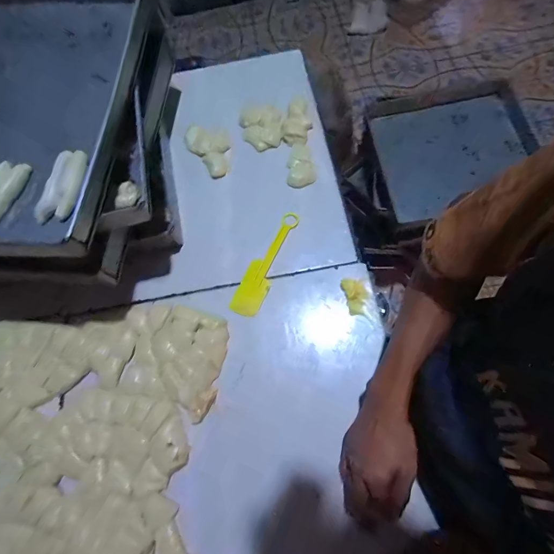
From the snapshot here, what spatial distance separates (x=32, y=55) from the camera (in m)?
0.518

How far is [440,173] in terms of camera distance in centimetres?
112.7

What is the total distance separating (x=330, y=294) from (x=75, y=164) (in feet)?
1.295

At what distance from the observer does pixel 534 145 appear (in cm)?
105.3

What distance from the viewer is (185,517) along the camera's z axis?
1.421ft

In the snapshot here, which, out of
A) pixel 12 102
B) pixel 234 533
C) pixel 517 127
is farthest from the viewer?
pixel 517 127

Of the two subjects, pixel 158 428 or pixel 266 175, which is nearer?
pixel 158 428

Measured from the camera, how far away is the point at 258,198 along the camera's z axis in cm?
64.3

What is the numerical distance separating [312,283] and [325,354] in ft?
0.366

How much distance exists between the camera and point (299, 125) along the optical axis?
0.626m

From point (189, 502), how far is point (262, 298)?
0.957 ft

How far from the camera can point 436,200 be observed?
3.799 ft

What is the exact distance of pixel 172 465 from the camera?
1.476 feet

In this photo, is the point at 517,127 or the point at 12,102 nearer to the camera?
the point at 12,102

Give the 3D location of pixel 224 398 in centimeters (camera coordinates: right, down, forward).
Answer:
(-7.6, 17.6, 48.1)

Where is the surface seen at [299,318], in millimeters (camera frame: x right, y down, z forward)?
(35, 66, 524)

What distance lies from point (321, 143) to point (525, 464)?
555 mm

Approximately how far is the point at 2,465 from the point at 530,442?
0.634 metres

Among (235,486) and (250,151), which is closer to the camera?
(235,486)

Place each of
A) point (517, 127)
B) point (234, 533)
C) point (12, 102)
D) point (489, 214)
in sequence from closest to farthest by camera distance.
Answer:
1. point (489, 214)
2. point (234, 533)
3. point (12, 102)
4. point (517, 127)

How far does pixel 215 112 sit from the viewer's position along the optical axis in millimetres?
773

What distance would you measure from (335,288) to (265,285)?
0.111 m

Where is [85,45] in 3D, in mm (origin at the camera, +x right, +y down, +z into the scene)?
(-298, -362, 518)
